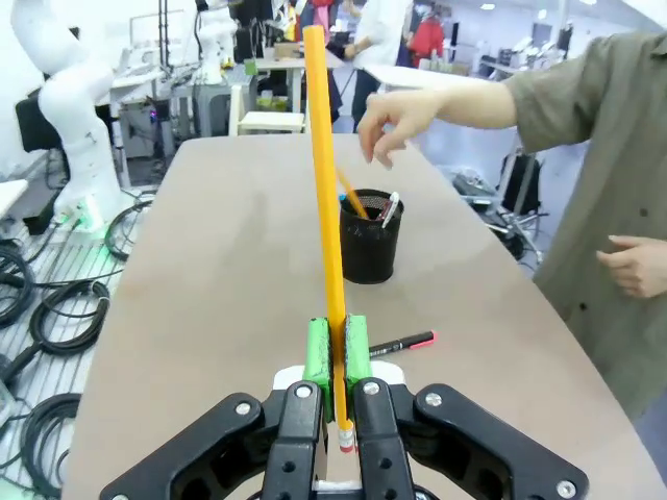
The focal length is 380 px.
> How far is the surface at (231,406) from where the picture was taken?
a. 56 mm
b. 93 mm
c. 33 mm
b. 93 mm
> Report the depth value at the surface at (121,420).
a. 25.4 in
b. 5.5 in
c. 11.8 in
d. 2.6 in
c. 11.8 in
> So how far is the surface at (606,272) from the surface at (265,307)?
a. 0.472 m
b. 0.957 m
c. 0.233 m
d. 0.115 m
a. 0.472 m
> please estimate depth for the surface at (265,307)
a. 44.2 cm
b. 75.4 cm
a. 44.2 cm
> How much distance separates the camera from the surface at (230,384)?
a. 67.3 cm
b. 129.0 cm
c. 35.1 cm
c. 35.1 cm
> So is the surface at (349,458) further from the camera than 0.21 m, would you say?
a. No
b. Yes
b. Yes
